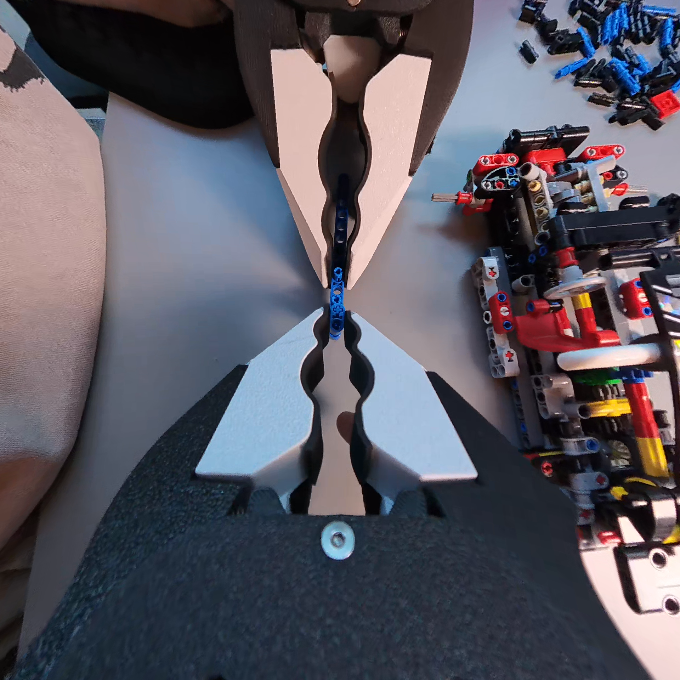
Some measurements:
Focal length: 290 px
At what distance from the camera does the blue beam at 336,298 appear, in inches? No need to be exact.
6 in.
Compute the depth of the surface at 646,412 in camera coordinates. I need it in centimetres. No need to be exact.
13 cm.
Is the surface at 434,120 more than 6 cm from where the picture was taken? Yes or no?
Yes.
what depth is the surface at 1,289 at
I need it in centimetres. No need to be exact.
13 cm.
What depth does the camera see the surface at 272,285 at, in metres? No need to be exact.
0.18 m.
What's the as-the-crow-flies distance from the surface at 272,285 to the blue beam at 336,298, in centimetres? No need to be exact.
5 cm.
